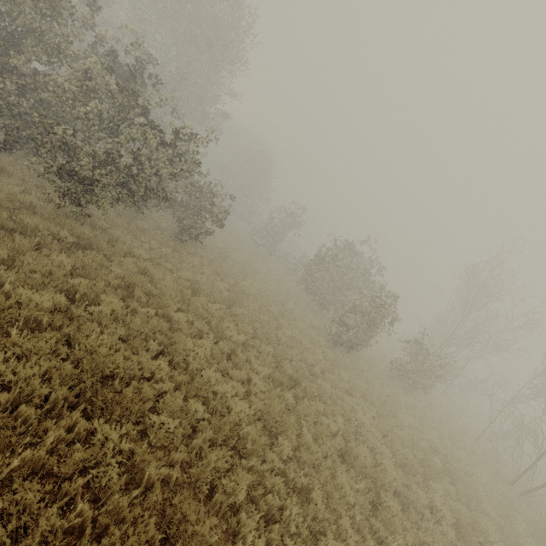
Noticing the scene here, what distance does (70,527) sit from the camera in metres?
3.25

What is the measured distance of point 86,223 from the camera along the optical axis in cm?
1048

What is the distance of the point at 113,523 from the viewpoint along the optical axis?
11.6ft

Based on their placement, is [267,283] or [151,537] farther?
[267,283]

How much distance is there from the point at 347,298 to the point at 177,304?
14419 millimetres

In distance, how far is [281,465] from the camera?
5.66 metres

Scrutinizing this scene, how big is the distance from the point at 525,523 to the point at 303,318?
12840 millimetres

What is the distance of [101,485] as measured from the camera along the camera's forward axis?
11.7ft

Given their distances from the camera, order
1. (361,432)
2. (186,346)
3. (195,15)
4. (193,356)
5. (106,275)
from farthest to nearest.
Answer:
1. (195,15)
2. (361,432)
3. (106,275)
4. (193,356)
5. (186,346)

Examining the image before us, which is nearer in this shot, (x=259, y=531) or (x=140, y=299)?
(x=259, y=531)

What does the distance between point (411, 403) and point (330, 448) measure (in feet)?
33.6

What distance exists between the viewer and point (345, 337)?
1570 centimetres

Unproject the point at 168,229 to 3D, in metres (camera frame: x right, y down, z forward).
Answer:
(-6.19, -2.55, 16.17)

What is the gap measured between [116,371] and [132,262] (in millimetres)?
5773

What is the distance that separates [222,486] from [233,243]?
23037 mm

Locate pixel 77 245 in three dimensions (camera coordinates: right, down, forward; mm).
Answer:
(-6382, -904, 8898)

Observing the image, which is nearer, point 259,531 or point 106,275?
point 259,531

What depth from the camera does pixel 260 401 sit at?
281 inches

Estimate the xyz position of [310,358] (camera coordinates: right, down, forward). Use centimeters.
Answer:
(157, 364, 1159)

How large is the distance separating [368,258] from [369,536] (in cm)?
1999

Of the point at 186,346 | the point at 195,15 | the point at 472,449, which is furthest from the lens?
the point at 195,15

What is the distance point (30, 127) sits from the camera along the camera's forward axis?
408 inches
